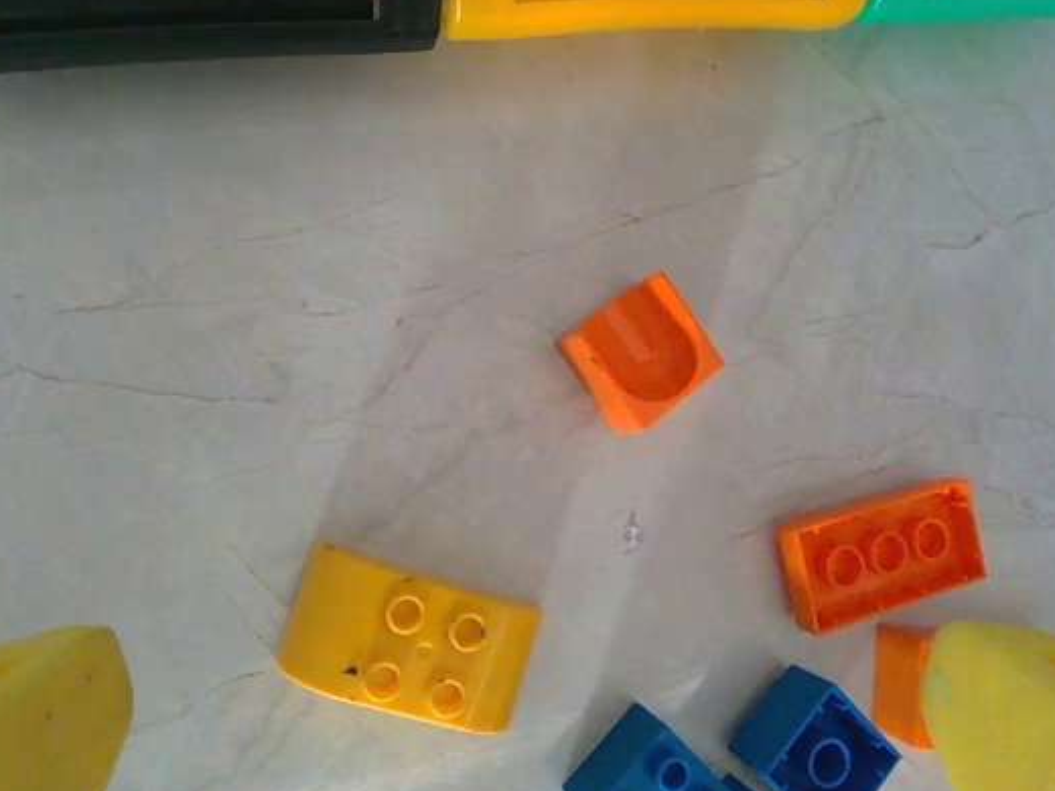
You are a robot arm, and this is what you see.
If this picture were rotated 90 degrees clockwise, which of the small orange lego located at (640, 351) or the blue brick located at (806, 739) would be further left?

The blue brick.

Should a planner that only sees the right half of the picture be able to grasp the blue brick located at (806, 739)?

Yes.

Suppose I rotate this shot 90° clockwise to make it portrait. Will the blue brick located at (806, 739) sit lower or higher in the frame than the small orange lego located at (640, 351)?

Lower.

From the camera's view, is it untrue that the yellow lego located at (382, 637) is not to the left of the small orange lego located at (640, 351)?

Yes.

